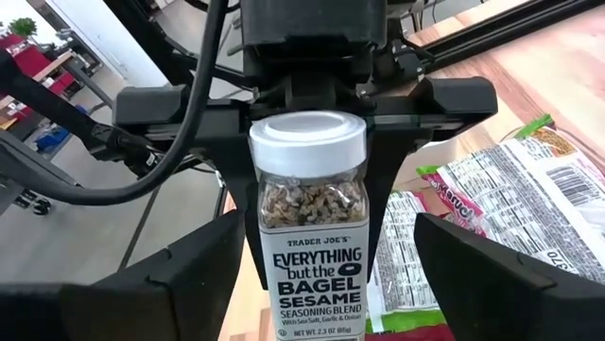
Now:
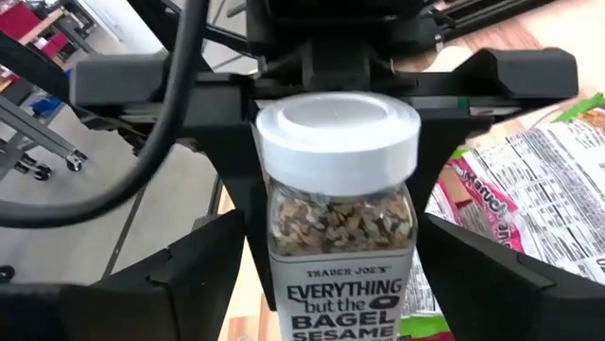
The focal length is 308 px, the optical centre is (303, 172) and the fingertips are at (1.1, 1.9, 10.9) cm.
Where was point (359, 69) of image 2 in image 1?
[327, 94]
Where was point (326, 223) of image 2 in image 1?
[300, 202]
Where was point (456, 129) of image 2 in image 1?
[405, 139]
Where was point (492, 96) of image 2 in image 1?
[439, 114]
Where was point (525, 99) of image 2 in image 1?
[460, 115]
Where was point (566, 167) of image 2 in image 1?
[520, 175]
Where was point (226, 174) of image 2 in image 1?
[228, 176]
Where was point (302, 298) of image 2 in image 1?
[285, 265]
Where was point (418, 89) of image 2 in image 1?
[377, 109]
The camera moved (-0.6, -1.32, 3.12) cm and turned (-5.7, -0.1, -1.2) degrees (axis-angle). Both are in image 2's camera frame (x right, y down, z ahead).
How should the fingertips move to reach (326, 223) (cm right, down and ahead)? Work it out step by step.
Same point in image 1: (300, 202)
Lens distortion: small
With the camera's turn undone = (300, 202) rotated by (5.7, 0.1, 1.2) degrees = (300, 171)
Shift in y = 171 - 223 = -52 px
Pixels from centre = 171 - 172 = -1 px
Depth = (focal length × move down - pixels from centre × move ahead) / shift = (308 × (-1.32) - (-1) × 3.12) / (-52) = (-406.56 - (-3.12)) / (-52) = -403.44 / (-52) = 7.8 cm
Right of the camera = (x - centre x) × depth / focal length = (326 - 303) × 7.8 / 308 = 0.6 cm
Down from the camera = (y - centre y) × depth / focal length = (223 - 172) × 7.8 / 308 = 1.3 cm
From the fingertips = (right, down, depth) - fingertips = (0.6, 1.3, 7.8) - (1.1, 1.9, 10.9) = (-0.5, -0.6, -3.1) cm
Would closing now pinch that exact spot? maybe
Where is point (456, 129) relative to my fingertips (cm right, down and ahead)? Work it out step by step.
Same point in image 1: (405, 139)
Lens distortion: small
With the camera's turn undone = (405, 139) rotated by (5.7, 0.1, 1.2) degrees = (408, 110)
Shift in x = 408 - 456 = -48 px
Pixels from centre = 408 - 303 = 105 px
Depth = (focal length × move right - pixels from centre × move ahead) / shift = (308 × (-0.6) - 105 × 3.12) / (-48) = (-184.8 - 327.6) / (-48) = -512.4 / (-48) = 10.7 cm
Right of the camera = (x - centre x) × depth / focal length = (456 - 303) × 10.7 / 308 = 5.3 cm
Down from the camera = (y - centre y) × depth / focal length = (129 - 172) × 10.7 / 308 = -1.5 cm
From the fingertips = (right, down, depth) - fingertips = (5.3, -1.5, 10.7) - (1.1, 1.9, 10.9) = (4.2, -3.4, -0.2) cm
Would closing now pinch that exact spot? no
